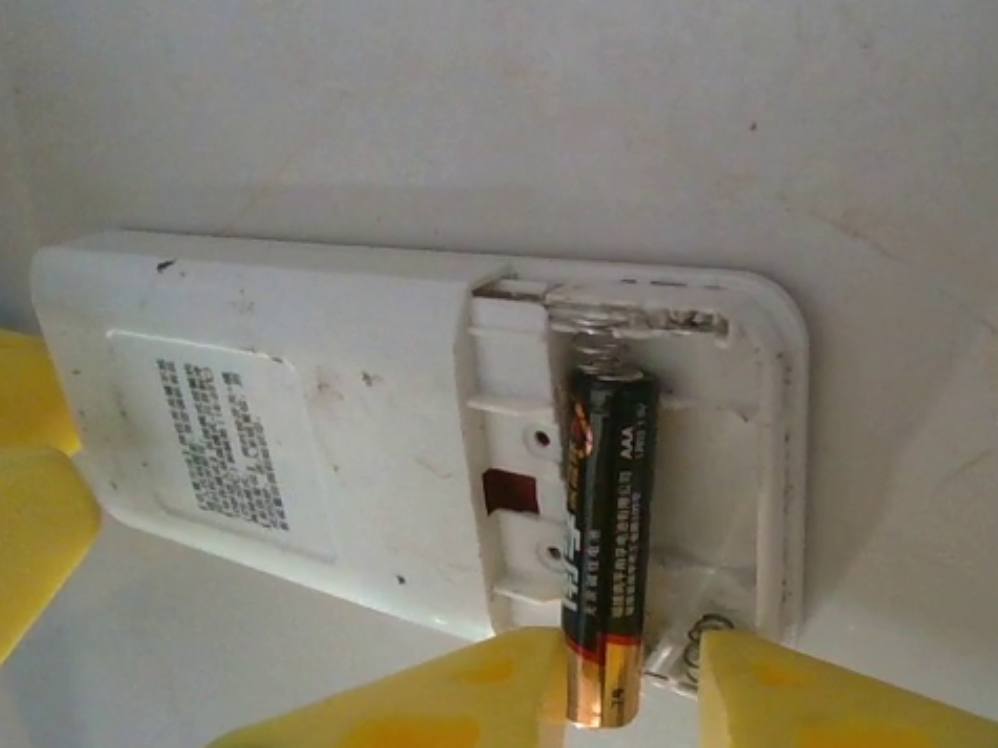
Q1. What's the forward offset of the battery seen at [610, 408] from the fingertips along the tool axis? Measure in inches. Reply in plain English.
A1. About 0.4 in along the axis.

Q2. Relative to my fingertips, how far to the side is the battery seen at [610, 408]? Measure in inches. Reply in plain English.
A2. Something like 0.1 in left.

Q3. How much up-down offset separates the battery seen at [610, 408] from the TCP's approach line in the tool frame? Measure in inches. Reply in plain English.
A3. 1.1 in up in the tool frame.

